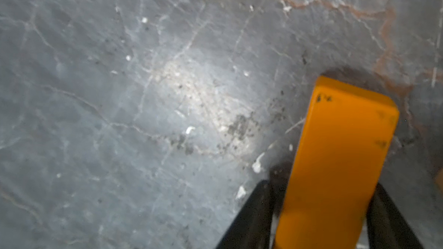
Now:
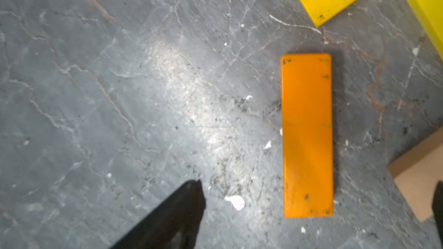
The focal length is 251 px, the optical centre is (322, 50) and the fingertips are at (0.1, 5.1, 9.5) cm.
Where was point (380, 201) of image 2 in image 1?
[435, 230]
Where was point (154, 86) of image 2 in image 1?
[47, 151]
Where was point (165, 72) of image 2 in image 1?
[54, 125]
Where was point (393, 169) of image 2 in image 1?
out of view
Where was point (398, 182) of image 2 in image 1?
out of view
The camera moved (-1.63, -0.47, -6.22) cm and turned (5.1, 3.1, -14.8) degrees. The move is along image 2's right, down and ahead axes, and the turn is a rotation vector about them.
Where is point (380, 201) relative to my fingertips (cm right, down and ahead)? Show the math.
In image 1: (435, 230)
Lens distortion: small
Without the rotation = (435, 230) rotated by (-5.1, -3.1, 14.8) degrees = (372, 286)
Shift in y = 286 - 201 = 85 px
Pixels from centre = 286 - 50 = 236 px
Depth = (focal length × move down - pixels from centre × move ahead) / shift = (251 × (-0.47) - 236 × (-6.22)) / 85 = (-117.97 - (-1467.92)) / 85 = 1349.95 / 85 = 15.9 cm
Right of the camera ≈ 3.7 cm
Down from the camera ≈ 9.0 cm
From the fingertips = (right, down, depth) - fingertips = (3.7, 9.0, 15.9) - (0.1, 5.1, 9.5) = (3.6, 3.9, 6.4) cm
Would the fingertips close on that exact spot? no
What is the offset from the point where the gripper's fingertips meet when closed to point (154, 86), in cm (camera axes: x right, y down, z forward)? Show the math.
In image 1: (47, 151)
Lens distortion: small
Without the rotation = (47, 151) rotated by (-5.1, -3.1, 14.8) degrees = (-15, 101)
Shift in x = -15 - 154 = -169 px
Pixels from centre = -15 - 322 = -337 px
Depth = (focal length × move right - pixels from centre × move ahead) / shift = (251 × (-1.63) - (-337) × (-6.22)) / (-169) = (-409.13 - 2096.14) / (-169) = -2505.27 / (-169) = 14.8 cm
Right of the camera = (x - centre x) × depth / focal length = (154 - 322) × 14.8 / 251 = -9.9 cm
Down from the camera = (y - centre y) × depth / focal length = (86 - 50) × 14.8 / 251 = 2.1 cm
From the fingertips = (right, down, depth) - fingertips = (-9.9, 2.1, 14.8) - (0.1, 5.1, 9.5) = (-10.0, -3.0, 5.3) cm
Would the fingertips close on that exact spot? no
